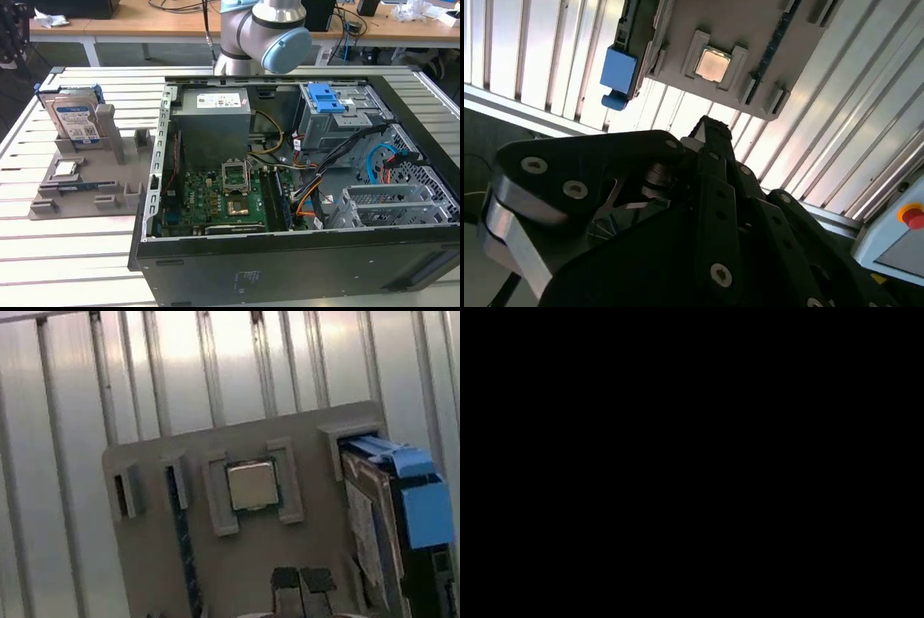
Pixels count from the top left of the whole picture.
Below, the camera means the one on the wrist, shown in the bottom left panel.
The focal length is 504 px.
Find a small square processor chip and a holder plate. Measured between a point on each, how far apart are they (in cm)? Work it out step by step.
Small square processor chip: at (251, 486), depth ≈ 35.3 cm
Holder plate: at (155, 542), depth ≈ 36.4 cm
Offset across the image ≈ 8.2 cm
Depth offset = 36.4 − 35.3 = 1.1 cm
Distance = √(offset across the image² + depth offset²) = √(8.2² + 1.1²) = 8.3 cm
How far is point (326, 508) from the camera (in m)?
0.365
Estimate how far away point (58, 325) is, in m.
0.373
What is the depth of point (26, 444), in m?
0.371
